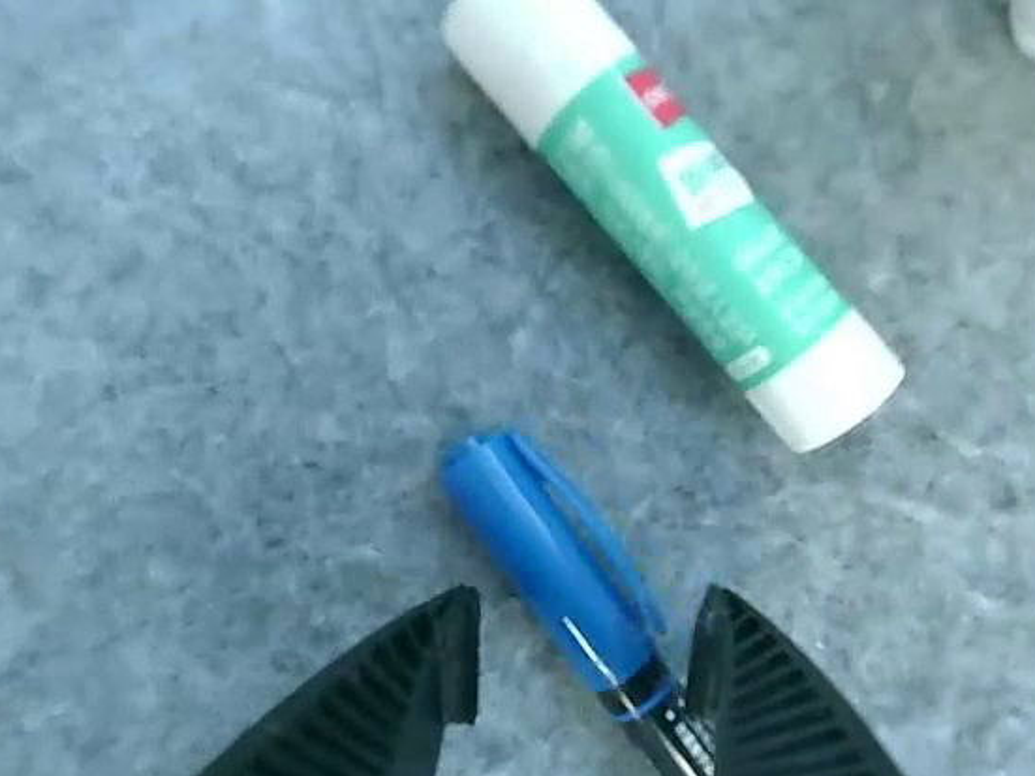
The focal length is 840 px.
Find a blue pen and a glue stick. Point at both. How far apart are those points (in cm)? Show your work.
Blue pen: at (534, 521), depth: about 11.9 cm
Glue stick: at (555, 64), depth: about 11.5 cm
Difference in the image plane: about 6.2 cm
Depth difference = 11.9 - 11.5 = 0.4 cm
Distance = sqrt(difference in the image plane^2 + depth difference^2) = sqrt(6.2^2 + 0.4^2) = 6.2 cm
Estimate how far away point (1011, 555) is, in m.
0.137
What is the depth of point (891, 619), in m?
0.134
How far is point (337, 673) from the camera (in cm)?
10.2
